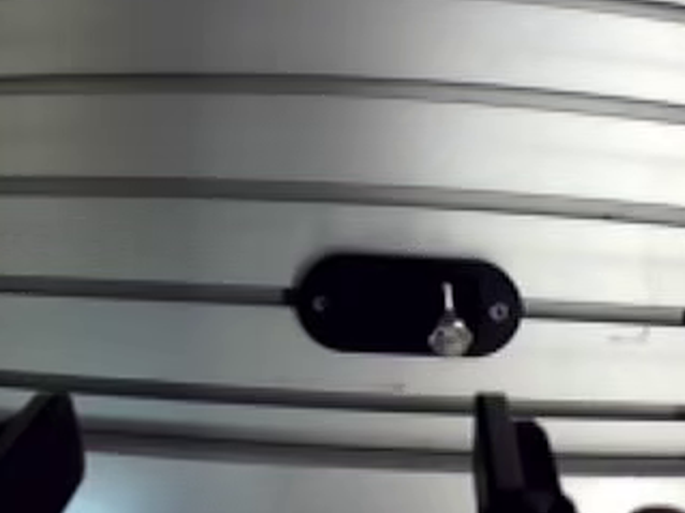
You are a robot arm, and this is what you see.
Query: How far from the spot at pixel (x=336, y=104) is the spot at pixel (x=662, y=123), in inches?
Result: 6.1
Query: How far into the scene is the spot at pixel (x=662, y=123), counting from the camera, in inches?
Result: 14.6
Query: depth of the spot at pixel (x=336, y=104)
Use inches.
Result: 14.8
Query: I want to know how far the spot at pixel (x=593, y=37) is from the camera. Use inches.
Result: 14.4
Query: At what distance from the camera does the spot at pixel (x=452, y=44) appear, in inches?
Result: 14.5
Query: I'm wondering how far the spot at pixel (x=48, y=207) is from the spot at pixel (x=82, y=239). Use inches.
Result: 1.0
